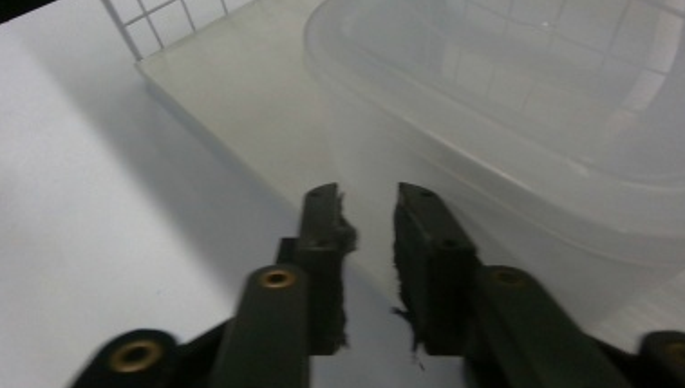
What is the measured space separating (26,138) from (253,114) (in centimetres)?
14.6

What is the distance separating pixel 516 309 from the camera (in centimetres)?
6.3

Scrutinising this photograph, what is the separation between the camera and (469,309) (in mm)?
73

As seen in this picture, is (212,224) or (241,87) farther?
(241,87)

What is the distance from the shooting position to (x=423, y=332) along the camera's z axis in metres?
0.080

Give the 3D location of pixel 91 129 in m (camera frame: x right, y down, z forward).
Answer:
(-0.147, -0.038, 0.226)

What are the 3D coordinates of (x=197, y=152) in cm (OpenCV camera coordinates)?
(-7.6, -2.2, 20.6)

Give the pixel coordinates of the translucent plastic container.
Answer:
(532,132)

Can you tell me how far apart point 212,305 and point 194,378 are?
0.321 feet

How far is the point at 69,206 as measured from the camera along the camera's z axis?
7.61 inches

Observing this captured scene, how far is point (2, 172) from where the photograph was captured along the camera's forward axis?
0.212 metres

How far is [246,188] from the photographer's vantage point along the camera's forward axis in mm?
189

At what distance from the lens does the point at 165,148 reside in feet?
0.690

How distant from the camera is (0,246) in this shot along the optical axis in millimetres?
182

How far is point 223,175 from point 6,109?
169 mm

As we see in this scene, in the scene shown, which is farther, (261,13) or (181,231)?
(261,13)

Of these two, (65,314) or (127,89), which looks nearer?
(65,314)

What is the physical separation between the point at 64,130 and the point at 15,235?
71 mm
